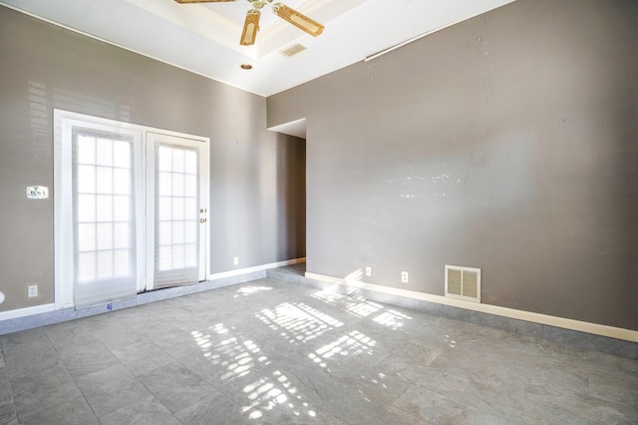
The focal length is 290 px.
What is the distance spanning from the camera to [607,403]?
5.64ft

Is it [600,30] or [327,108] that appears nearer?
[600,30]

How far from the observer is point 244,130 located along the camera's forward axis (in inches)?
193

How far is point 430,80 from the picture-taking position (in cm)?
329

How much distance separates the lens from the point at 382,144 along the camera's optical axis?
12.2 ft

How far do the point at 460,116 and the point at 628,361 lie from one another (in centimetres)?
250

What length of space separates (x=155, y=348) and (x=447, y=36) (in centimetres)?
424

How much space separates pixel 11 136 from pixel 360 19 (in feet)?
12.3

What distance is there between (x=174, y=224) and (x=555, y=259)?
4430 mm

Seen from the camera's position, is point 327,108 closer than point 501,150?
No

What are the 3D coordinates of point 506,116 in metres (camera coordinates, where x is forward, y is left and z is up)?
(2.79, -1.83, 0.94)

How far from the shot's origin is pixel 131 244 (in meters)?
3.62

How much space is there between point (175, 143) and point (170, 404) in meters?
3.38

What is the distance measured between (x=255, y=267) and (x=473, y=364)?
3663 millimetres

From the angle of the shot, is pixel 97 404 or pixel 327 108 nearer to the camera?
pixel 97 404

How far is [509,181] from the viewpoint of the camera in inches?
109

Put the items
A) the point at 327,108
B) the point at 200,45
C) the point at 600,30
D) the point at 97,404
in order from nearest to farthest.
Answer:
the point at 97,404 → the point at 600,30 → the point at 200,45 → the point at 327,108

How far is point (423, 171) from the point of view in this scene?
11.0 feet

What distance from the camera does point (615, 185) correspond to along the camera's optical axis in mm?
2324

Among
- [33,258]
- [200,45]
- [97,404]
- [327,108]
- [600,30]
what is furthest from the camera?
[327,108]

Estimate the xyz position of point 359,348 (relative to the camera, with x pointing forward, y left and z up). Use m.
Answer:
(2.45, -0.34, -1.16)

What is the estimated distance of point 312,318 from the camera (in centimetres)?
314

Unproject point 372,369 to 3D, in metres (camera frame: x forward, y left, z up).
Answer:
(2.11, -0.39, -1.16)
